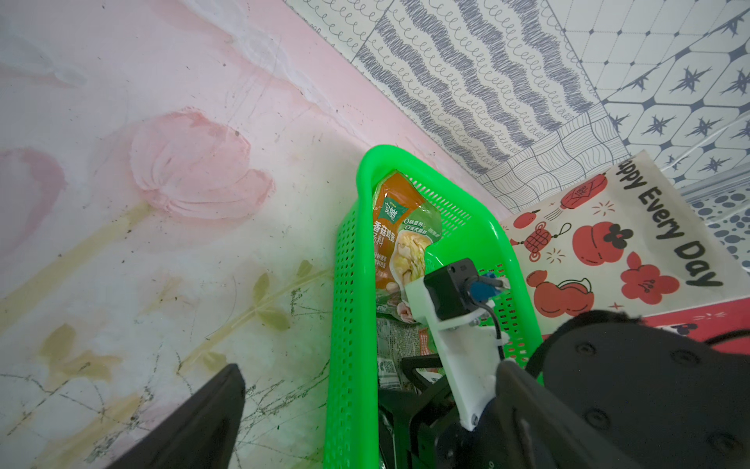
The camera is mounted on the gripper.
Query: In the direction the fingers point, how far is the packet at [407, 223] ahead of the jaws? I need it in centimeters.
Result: The forward offset of the packet at [407, 223] from the gripper's fingertips along the gripper's axis is 22.5 cm.
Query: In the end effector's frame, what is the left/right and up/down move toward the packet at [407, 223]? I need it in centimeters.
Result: Aligning the claw with the packet at [407, 223] in gripper coordinates takes 4.5 cm to the right and 5.1 cm down.
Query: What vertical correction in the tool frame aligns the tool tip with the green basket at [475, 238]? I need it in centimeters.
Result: The gripper's vertical error to the green basket at [475, 238], expressed in its own frame, is 8.9 cm down.
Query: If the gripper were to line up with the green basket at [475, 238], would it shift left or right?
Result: Measured against the claw, the green basket at [475, 238] lies right.
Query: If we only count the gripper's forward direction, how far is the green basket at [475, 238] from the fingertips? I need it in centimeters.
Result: The remaining forward travel before the fingers are even with the green basket at [475, 238] is 25.9 cm.
